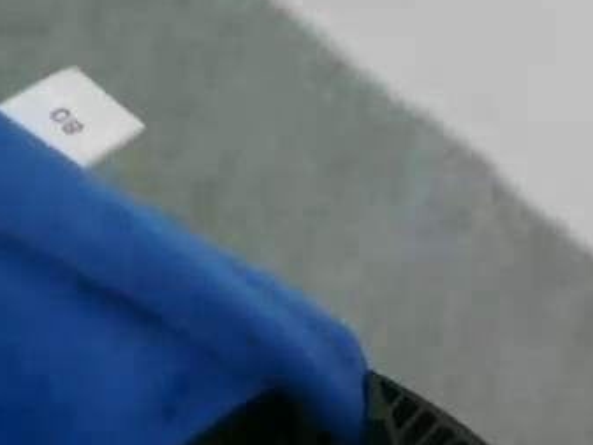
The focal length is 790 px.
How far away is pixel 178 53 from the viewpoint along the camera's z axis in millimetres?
265

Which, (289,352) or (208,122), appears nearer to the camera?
(289,352)

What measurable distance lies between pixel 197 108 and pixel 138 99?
0.74 inches

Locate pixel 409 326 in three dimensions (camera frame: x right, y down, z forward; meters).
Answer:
(0.036, 0.034, 0.255)

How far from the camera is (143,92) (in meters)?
0.25

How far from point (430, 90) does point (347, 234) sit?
0.08 meters

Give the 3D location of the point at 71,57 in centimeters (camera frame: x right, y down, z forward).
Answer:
(-6.4, -4.7, 24.4)

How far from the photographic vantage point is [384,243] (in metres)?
0.27

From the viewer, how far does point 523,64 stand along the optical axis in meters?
0.29

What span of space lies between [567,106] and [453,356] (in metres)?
0.11

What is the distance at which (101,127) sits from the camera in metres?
0.24

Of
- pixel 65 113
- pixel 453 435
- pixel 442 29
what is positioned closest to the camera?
pixel 453 435

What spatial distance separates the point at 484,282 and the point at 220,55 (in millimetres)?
121

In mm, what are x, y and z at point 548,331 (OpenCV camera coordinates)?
(94, 41, 287)

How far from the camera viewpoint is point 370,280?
257mm

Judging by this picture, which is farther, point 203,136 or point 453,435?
point 203,136

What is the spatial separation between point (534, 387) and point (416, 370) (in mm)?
52

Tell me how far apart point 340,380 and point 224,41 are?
0.17m

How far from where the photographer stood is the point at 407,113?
308 millimetres

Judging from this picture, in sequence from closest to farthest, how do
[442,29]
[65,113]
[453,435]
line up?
[453,435]
[65,113]
[442,29]

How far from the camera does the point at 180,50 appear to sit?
0.27 m

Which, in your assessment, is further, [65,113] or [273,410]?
[65,113]

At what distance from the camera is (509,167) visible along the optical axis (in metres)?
0.31
